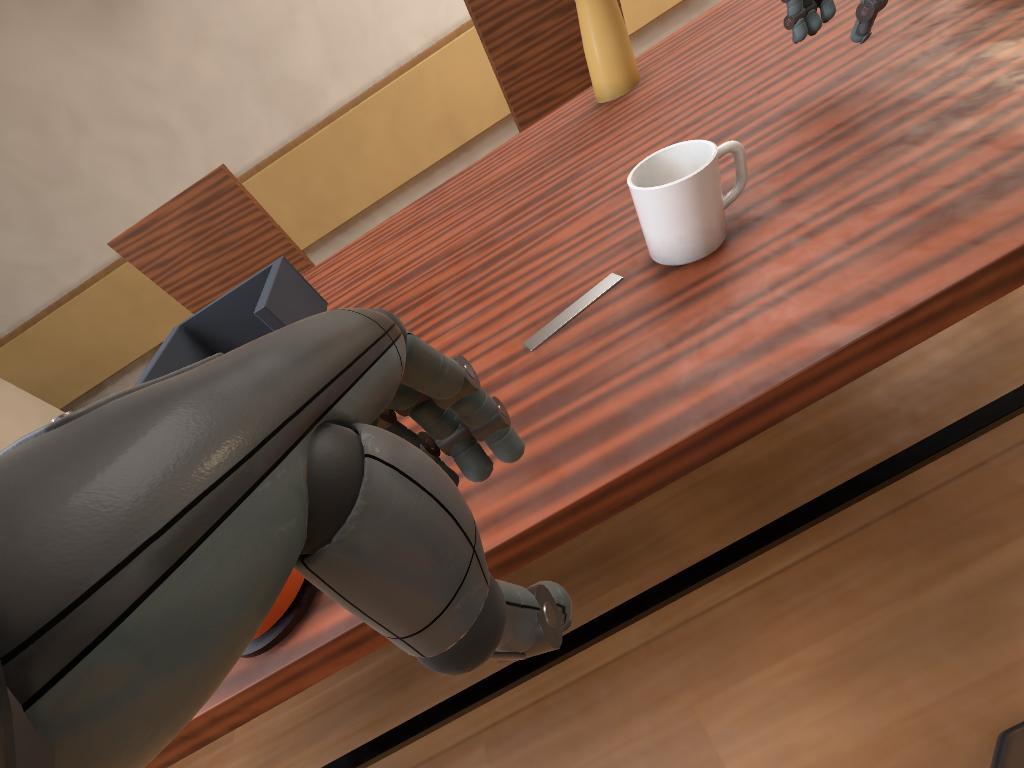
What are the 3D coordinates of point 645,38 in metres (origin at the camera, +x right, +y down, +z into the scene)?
(1.087, -2.813, 3.490)

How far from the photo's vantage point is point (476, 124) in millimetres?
3400

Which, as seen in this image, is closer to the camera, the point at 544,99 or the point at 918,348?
the point at 918,348

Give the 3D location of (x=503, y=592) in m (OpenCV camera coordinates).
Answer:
(-0.002, 0.060, 0.122)

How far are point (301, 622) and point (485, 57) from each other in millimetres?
3824

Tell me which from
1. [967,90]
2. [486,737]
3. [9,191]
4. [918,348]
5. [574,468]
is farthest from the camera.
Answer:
[9,191]

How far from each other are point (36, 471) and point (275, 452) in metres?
0.027

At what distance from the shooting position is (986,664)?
2.283 ft

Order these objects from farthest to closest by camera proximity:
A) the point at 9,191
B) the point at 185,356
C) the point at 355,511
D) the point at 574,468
the point at 9,191 > the point at 185,356 > the point at 574,468 > the point at 355,511

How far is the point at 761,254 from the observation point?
0.426 metres

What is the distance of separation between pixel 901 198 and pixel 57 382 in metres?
5.313

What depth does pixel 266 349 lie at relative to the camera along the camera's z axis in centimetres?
9.0

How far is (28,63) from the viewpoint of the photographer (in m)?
2.634

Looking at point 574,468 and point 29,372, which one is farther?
point 29,372

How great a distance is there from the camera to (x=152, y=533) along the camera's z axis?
0.053m

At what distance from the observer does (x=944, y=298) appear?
323mm

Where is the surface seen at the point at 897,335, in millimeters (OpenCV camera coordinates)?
(300, -38, 334)

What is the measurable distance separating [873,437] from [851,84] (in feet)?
2.542

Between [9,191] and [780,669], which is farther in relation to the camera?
[9,191]

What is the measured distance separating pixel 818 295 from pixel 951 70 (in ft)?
1.240

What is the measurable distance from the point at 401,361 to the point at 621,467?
10.13 inches

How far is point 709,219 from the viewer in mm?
431

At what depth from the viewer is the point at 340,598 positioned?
88 mm
